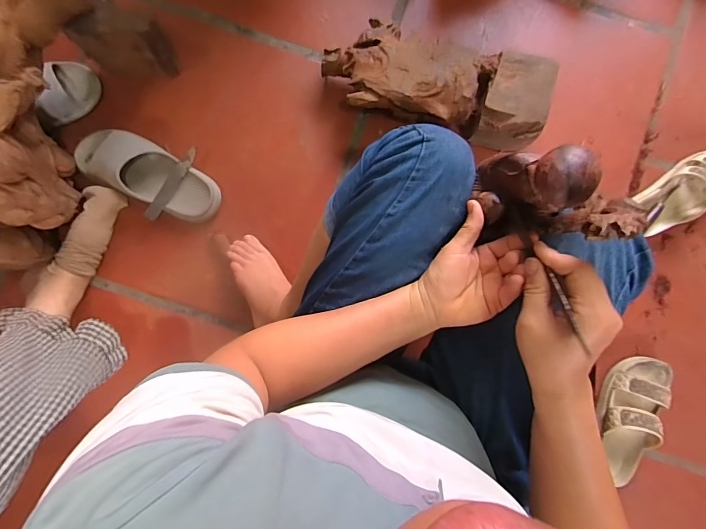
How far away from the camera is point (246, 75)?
702 millimetres

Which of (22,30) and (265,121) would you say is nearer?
(22,30)

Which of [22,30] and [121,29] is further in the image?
[121,29]

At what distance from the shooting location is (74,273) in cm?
61.6

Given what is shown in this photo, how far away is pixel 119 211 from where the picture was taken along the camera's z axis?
67.3cm

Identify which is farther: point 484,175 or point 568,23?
point 568,23

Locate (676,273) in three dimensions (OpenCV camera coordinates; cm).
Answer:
(58.3, 1.6, 70.1)

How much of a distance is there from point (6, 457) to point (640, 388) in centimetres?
85.7

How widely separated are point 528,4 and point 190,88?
0.645 metres

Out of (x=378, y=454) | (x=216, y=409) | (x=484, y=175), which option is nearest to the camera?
(x=216, y=409)

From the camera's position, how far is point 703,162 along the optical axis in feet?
2.203

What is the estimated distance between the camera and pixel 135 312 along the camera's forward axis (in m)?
0.677

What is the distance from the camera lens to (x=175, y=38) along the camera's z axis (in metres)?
0.690

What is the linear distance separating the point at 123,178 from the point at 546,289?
661mm

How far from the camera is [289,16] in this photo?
2.371 ft

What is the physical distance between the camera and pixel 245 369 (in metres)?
0.370

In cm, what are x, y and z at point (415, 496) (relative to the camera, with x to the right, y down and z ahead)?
(4.3, 16.1, 27.1)

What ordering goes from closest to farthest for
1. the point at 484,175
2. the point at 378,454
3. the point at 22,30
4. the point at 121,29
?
1. the point at 378,454
2. the point at 484,175
3. the point at 22,30
4. the point at 121,29

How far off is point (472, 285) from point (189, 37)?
0.665m

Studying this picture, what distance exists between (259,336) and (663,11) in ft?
3.049

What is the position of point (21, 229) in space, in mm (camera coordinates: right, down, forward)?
(-484, -51, 569)

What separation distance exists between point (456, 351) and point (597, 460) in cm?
16.5

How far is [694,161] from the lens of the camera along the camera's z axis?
0.685 m
